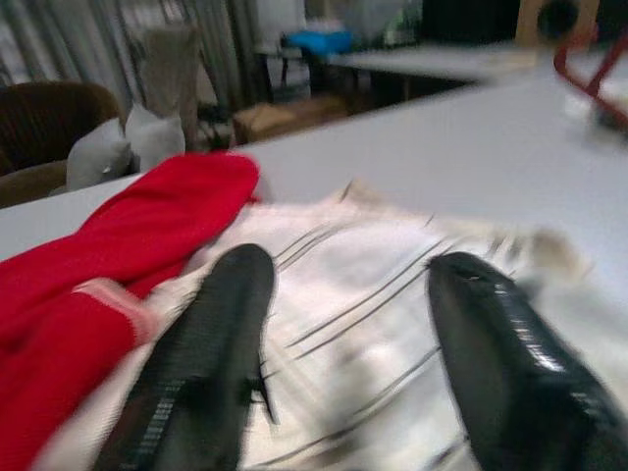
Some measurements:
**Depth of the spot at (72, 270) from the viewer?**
About 21.8 cm

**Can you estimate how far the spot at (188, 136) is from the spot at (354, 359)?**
About 123.4 cm

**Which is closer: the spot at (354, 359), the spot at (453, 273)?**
The spot at (453, 273)

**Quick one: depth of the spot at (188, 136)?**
About 126.2 cm

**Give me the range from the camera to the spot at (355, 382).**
About 15.1 cm

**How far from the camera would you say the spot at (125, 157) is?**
About 120.9 cm

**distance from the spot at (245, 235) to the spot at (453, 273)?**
About 25.5 cm

